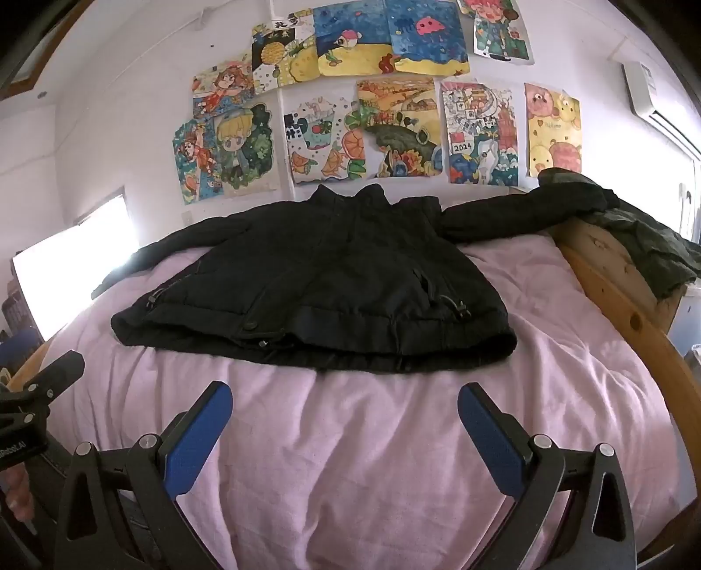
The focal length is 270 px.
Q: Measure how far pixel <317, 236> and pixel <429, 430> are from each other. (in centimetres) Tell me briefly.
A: The straight-line distance between pixel <317, 236> and pixel <429, 430> is 49.0 centimetres.
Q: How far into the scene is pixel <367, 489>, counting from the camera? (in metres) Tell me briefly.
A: Along the camera's viewing axis, pixel <367, 489> is 0.148 metres out.
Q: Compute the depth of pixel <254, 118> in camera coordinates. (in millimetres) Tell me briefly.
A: In camera coordinates, pixel <254, 118> has a depth of 764 millimetres.
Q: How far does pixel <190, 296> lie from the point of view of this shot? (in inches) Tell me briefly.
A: From the viewpoint of this photo, pixel <190, 296> is 11.2 inches away.
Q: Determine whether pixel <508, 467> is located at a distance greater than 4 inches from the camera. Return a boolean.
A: false
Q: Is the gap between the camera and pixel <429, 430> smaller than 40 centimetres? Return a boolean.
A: true
